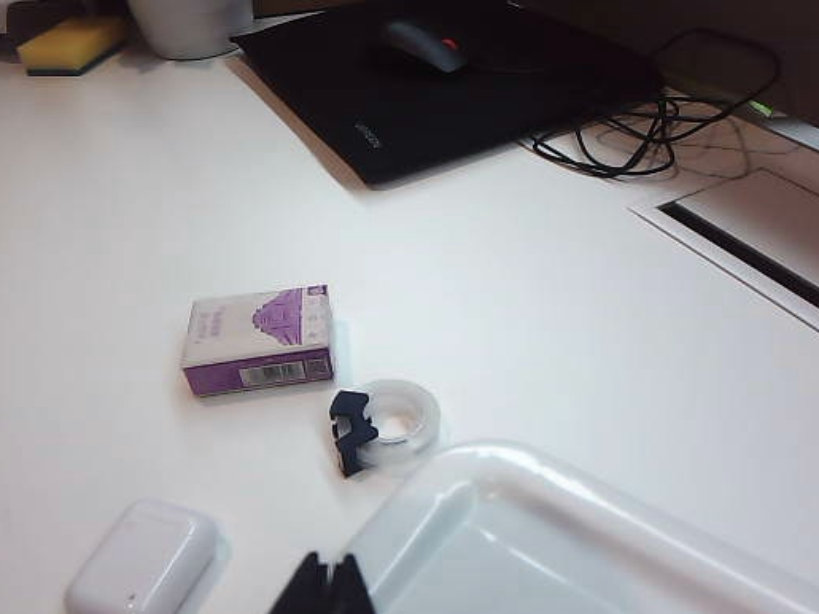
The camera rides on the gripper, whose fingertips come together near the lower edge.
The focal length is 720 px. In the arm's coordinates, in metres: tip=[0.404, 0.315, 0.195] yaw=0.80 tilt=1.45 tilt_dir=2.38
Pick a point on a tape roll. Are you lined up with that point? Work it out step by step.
Tape roll: at (388, 417)
Going straight down, the gripper lands: below the picture
Error right in the picture ≈ -0.008 m
Error up in the picture ≈ 0.180 m
Picture right, in the arm's axes = (cos(yaw), sin(yaw)) = (cos(0.80), sin(0.80)) = (0.697, 0.717)
Picture up, in the arm's axes = (-sin(yaw), cos(yaw)) = (-0.717, 0.697)
Move = error right × picture right + error up × picture up = -0.008 × (0.697, 0.717) + 0.180 × (-0.717, 0.697) = (-0.135, 0.120) m
Goal = tip + move = (0.404, 0.315) + (-0.135, 0.120) = (0.269, 0.435) m
Length of the move = √((-0.135)² + 0.120²) = 0.181 m
Lined up (within 0.02 m)? 0.181 ≥ 0.02, so no
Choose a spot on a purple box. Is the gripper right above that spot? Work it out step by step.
Purple box: at (258, 341)
Going straight down, the gripper lands: below the picture
Error right in the picture ≈ -0.074 m
Error up in the picture ≈ 0.220 m
Picture right, in the arm's axes = (cos(yaw), sin(yaw)) = (cos(0.80), sin(0.80)) = (0.697, 0.717)
Picture up, in the arm's axes = (-sin(yaw), cos(yaw)) = (-0.717, 0.697)
Move = error right × picture right + error up × picture up = -0.074 × (0.697, 0.717) + 0.220 × (-0.717, 0.697) = (-0.209, 0.100) m
Goal = tip + move = (0.404, 0.315) + (-0.209, 0.100) = (0.195, 0.415) m
Length of the move = √((-0.209)² + 0.100²) = 0.232 m
Lined up (within 0.02 m)? 0.232 ≥ 0.02, so no
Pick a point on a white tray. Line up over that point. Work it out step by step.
White tray: at (597, 592)
Going straight down, the gripper lands: below the picture
Error right in the picture ≈ 0.071 m
Error up in the picture ≈ 0.093 m
Picture right, in the arm's axes = (cos(yaw), sin(yaw)) = (cos(0.80), sin(0.80)) = (0.697, 0.717)
Picture up, in the arm's axes = (-sin(yaw), cos(yaw)) = (-0.717, 0.697)
Move = error right × picture right + error up × picture up = 0.071 × (0.697, 0.717) + 0.093 × (-0.717, 0.697) = (-0.017, 0.116) m
Goal = tip + move = (0.404, 0.315) + (-0.017, 0.116) = (0.387, 0.431) m
Length of the move = √((-0.017)² + 0.116²) = 0.117 m
Lined up already (within 0.02 m)? 0.117 ≥ 0.02, so no
